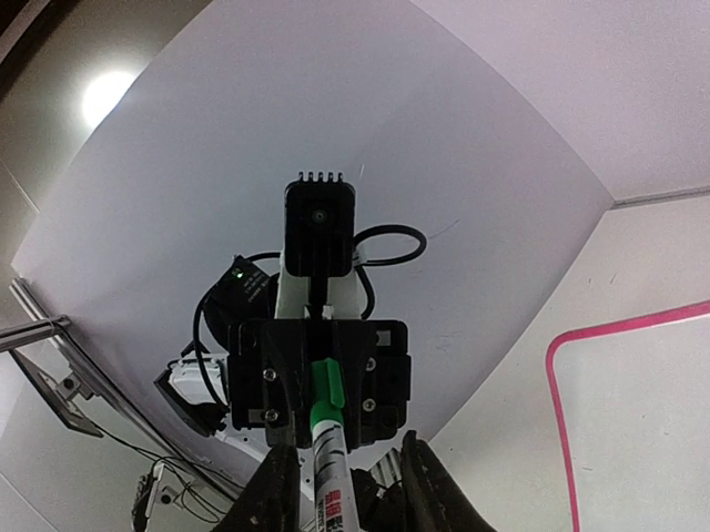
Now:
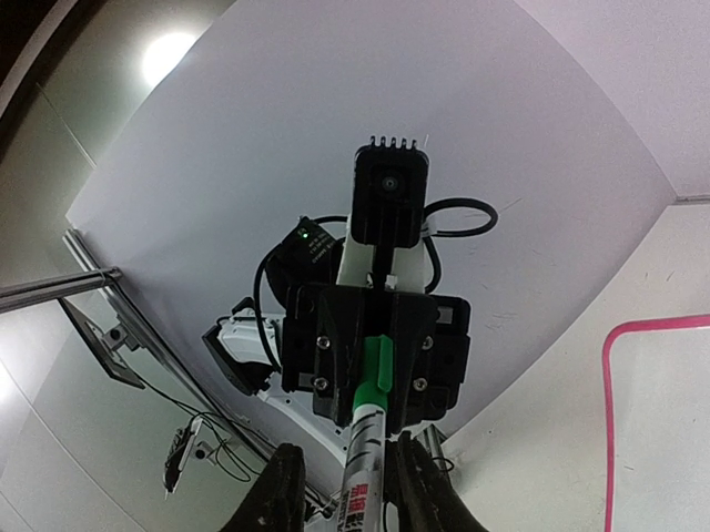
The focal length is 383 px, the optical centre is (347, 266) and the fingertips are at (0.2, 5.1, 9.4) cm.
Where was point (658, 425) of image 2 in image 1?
[610, 425]
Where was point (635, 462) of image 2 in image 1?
[592, 463]
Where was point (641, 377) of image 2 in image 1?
[587, 382]
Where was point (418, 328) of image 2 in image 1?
[360, 351]
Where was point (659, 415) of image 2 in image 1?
[610, 415]
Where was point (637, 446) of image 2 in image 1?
[592, 447]
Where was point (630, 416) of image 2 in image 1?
[582, 419]
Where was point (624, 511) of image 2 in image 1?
[590, 510]
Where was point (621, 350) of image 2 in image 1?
[564, 359]
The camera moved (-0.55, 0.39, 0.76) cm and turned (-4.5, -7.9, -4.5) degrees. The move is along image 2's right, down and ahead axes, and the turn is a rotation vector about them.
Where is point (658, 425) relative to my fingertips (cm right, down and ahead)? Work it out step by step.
Match in image 1: (610, 425)
Lens distortion: too large to triangulate
Depth ≈ 16.0 cm
Right of the camera ≈ 18.4 cm
Down from the camera ≈ 9.4 cm
Offset = (right, down, depth) − fingertips = (18.4, 9.4, 16.0) − (0.2, 5.1, 9.4) = (18.2, 4.3, 6.6) cm
Between the fingers? no
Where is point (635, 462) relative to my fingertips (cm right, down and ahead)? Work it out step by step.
Match in image 1: (592, 463)
Lens distortion: too large to triangulate
Depth ≈ 17.5 cm
Right of the camera ≈ 18.6 cm
Down from the camera ≈ 12.6 cm
Offset = (right, down, depth) − fingertips = (18.6, 12.6, 17.5) − (0.2, 5.1, 9.4) = (18.4, 7.5, 8.1) cm
Between the fingers? no
